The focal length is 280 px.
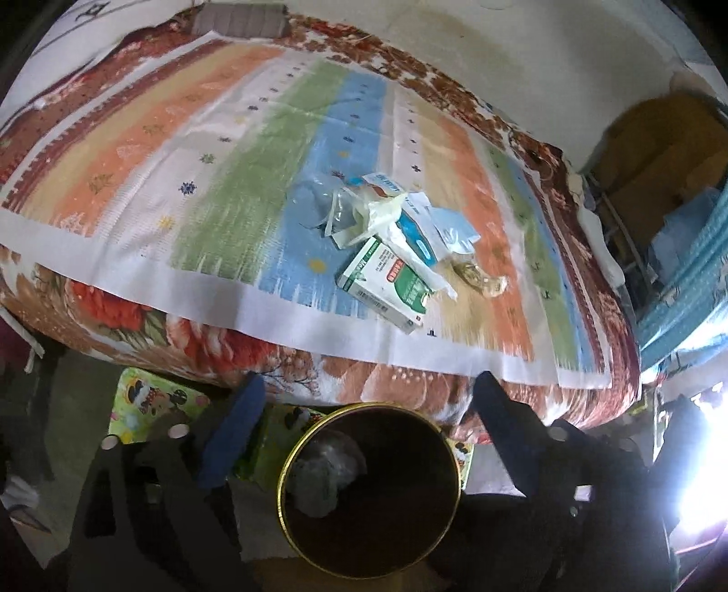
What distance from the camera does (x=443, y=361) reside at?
1.066 ft

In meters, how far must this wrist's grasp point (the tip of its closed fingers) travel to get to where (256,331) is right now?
0.155

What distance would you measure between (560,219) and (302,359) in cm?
107.4

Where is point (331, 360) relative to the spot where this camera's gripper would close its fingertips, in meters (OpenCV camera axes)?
(-0.037, 0.025, 0.146)

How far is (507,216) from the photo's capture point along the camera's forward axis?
60.2 centimetres

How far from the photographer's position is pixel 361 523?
359mm

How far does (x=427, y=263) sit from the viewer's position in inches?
14.68

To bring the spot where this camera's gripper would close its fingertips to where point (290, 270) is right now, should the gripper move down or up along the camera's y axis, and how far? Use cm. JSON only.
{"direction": "up", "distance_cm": 6.8}

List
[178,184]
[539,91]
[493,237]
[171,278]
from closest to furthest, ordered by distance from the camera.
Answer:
[171,278]
[178,184]
[493,237]
[539,91]

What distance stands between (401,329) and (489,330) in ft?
0.515

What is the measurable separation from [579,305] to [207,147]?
0.880 meters

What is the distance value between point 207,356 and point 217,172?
0.233 m

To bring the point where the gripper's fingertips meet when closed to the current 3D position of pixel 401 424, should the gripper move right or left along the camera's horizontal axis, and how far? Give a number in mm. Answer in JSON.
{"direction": "right", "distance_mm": 48}

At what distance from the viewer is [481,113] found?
2.918ft

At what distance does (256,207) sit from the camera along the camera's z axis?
0.302 m

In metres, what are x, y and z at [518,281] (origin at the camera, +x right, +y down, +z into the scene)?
(0.295, -0.038, 0.495)

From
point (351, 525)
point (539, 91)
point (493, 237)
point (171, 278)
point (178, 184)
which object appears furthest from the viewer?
point (539, 91)

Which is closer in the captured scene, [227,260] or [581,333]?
[227,260]

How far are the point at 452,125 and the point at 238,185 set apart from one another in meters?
0.763

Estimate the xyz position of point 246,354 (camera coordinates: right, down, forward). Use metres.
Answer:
(-0.118, 0.052, 0.250)

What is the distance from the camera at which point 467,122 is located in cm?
84.5

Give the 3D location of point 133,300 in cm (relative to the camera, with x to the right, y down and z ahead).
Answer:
(-22.8, -0.1, 20.1)

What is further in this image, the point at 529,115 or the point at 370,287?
the point at 529,115

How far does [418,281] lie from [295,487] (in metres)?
0.385

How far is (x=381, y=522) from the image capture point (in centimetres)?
34.9

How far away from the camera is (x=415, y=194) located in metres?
0.452

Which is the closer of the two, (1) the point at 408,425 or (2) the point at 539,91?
(1) the point at 408,425
